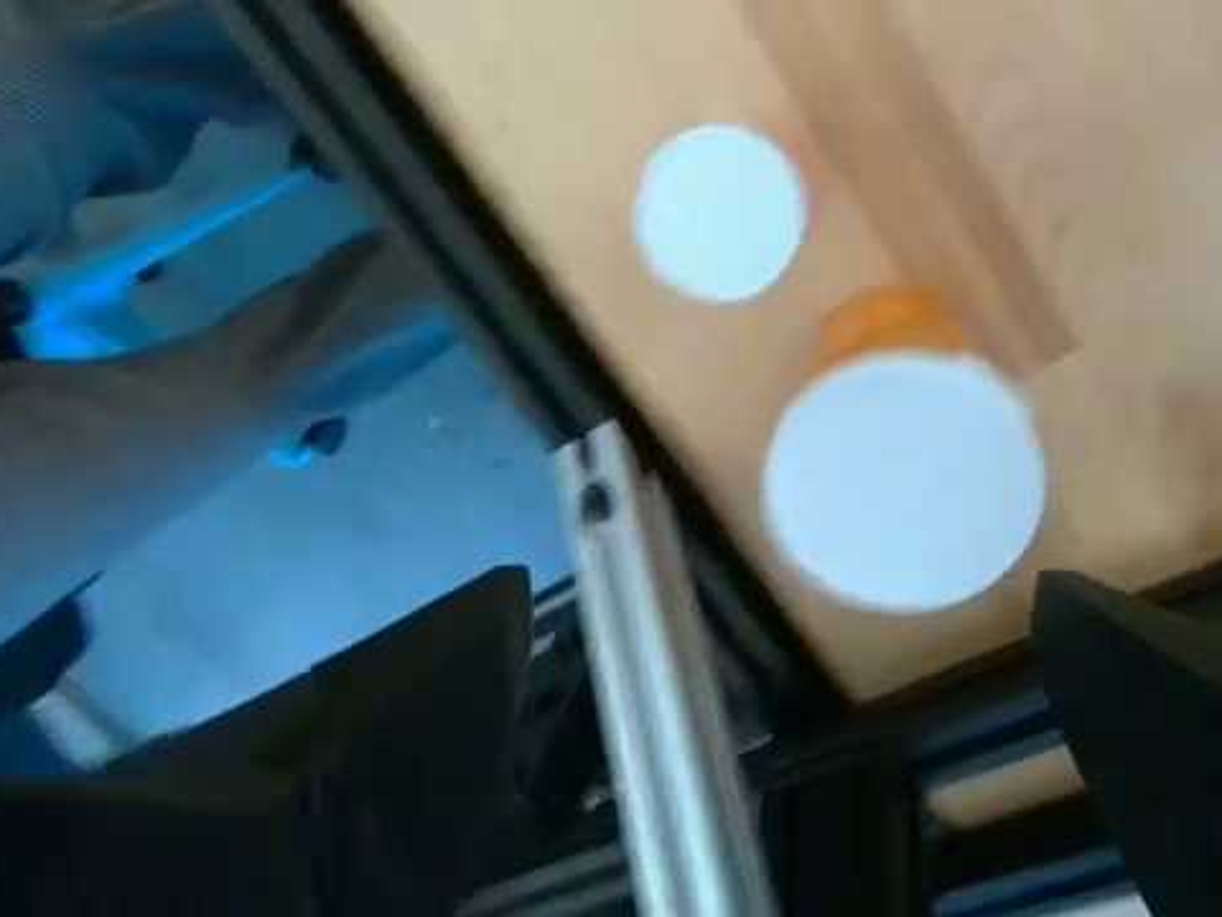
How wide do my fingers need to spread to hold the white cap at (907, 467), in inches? ~1.7 inches
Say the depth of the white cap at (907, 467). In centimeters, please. ~13.0 centimeters
